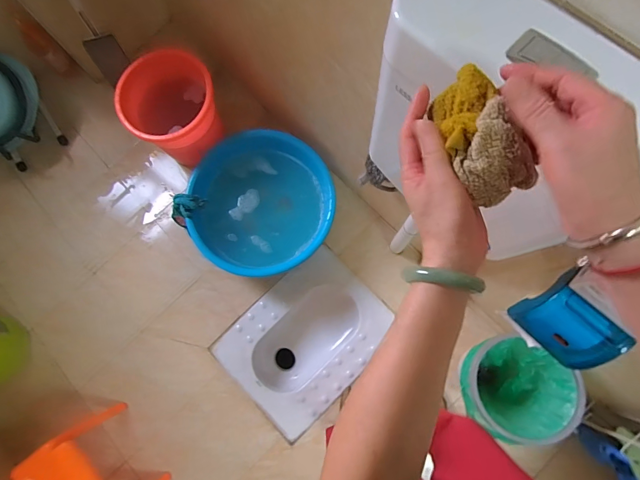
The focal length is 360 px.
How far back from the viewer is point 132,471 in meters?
1.131

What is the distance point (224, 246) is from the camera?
3.959 ft

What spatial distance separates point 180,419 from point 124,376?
248 millimetres

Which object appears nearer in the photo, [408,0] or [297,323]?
[408,0]

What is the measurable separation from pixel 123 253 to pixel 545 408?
1.449 m

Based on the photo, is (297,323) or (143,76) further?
(297,323)

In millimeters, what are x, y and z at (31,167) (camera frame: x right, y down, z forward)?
(-1189, -297, 1399)

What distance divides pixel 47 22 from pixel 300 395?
1537 mm

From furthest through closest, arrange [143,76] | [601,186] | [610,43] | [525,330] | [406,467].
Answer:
[143,76]
[525,330]
[610,43]
[406,467]
[601,186]

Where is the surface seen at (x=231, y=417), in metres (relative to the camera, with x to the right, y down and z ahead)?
(-0.306, 0.610, 1.215)

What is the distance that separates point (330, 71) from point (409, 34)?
0.493 metres

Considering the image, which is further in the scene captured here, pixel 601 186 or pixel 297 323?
pixel 297 323

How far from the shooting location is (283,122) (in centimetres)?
131.6

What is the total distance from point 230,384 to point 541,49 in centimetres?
125.7

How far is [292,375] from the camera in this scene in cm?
132.3

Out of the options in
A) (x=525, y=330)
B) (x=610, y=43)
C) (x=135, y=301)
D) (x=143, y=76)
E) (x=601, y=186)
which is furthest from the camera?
(x=135, y=301)

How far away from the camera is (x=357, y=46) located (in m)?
0.695

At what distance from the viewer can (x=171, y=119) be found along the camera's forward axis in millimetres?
1205

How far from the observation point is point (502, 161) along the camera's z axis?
0.290 metres

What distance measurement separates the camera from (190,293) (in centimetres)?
131.5

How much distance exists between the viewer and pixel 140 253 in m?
1.344

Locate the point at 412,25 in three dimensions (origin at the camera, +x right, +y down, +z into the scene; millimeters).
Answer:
(97, -228, 390)

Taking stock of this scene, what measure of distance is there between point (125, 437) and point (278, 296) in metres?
0.701
